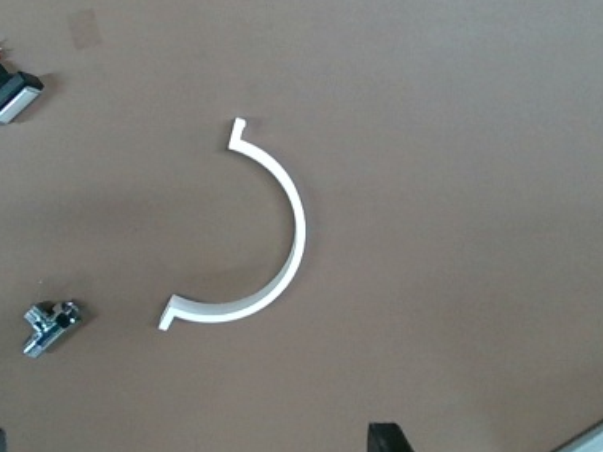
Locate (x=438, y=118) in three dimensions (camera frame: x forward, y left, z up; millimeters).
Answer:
(530, -113, 90)

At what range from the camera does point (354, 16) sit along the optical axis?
19.96 inches

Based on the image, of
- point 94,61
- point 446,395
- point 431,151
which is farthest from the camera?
point 446,395

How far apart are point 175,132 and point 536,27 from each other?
12.16 inches

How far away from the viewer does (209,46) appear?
50.2 cm

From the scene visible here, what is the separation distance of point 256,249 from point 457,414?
0.792 feet

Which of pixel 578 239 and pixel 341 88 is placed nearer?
pixel 341 88

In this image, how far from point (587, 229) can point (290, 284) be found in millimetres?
260

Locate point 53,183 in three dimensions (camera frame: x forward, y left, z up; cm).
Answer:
(51.5, 21.6, 3.7)

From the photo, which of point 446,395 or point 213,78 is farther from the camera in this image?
point 446,395

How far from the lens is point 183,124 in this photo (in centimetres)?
51.4

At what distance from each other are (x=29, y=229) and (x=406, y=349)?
0.353 meters

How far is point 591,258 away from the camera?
1.855 feet

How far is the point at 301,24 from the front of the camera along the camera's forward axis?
0.505 m

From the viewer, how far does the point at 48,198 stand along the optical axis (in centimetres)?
51.7

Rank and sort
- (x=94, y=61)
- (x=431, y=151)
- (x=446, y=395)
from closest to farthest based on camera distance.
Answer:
(x=94, y=61) → (x=431, y=151) → (x=446, y=395)

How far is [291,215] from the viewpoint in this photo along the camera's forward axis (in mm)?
537

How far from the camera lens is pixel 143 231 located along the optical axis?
0.530m

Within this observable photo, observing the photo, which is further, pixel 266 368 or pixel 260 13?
pixel 266 368

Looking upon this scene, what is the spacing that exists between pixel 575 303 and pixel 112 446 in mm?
441

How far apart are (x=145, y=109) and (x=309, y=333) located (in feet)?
0.803

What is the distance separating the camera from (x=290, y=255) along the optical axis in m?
0.544

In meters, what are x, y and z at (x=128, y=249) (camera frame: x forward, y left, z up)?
(0.533, 0.154, -0.020)
